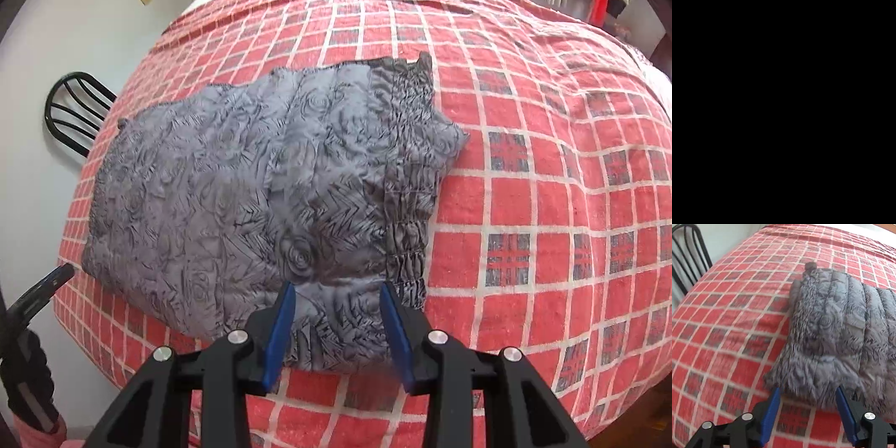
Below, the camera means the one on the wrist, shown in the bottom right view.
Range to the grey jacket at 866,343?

I'd estimate 16.6 centimetres.

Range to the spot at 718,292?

I'd estimate 34.0 centimetres.

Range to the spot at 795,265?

I'd estimate 37.1 centimetres.

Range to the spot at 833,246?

I'd estimate 45.3 centimetres.

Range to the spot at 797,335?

I'd estimate 18.5 centimetres.

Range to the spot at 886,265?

I'd estimate 39.8 centimetres.

